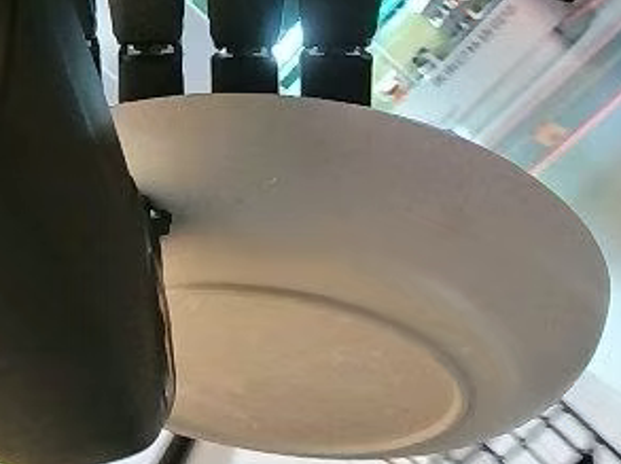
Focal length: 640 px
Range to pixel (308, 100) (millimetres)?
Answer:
98 millimetres
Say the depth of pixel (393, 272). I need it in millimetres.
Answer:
105 millimetres
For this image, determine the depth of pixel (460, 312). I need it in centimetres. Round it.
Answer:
11 centimetres
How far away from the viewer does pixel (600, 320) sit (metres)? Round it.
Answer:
0.13 metres
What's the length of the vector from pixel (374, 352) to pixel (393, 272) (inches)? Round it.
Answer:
1 inch
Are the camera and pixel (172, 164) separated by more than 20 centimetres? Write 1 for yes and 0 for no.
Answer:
0
